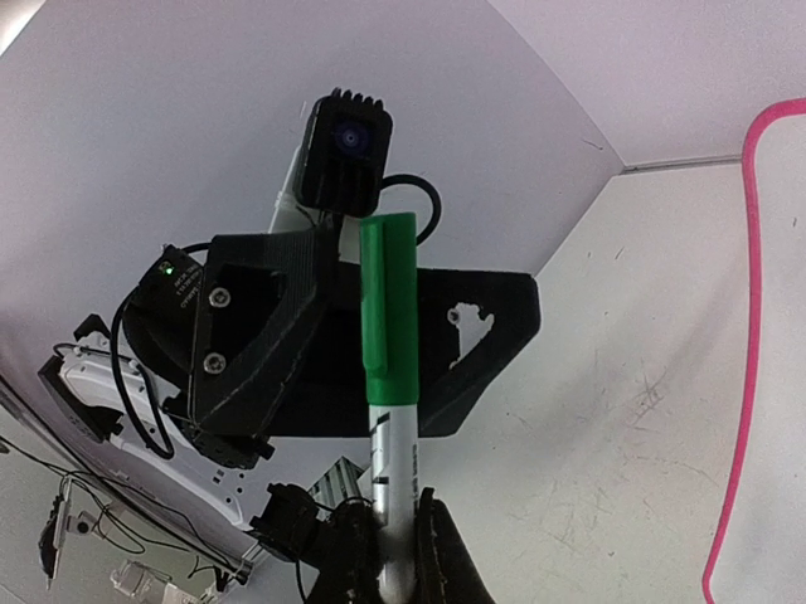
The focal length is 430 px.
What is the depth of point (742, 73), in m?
0.374
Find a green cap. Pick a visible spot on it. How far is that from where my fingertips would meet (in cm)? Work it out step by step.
Where the fingertips would meet: pixel (403, 518), depth ≈ 9.4 cm
Green cap: pixel (391, 336), depth ≈ 8.3 cm
Forward = object depth − fingertip depth = 8.3 − 9.4 = -1.1 cm
Right of the fingertips ≈ -0.3 cm
Down from the fingertips ≈ -4.5 cm
Distance = √(forward² + right² + down²) = √((-1.1)² + (-0.3)² + (-4.5)²) = 4.6 cm
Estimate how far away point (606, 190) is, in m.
0.707
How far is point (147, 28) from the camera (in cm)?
51.2
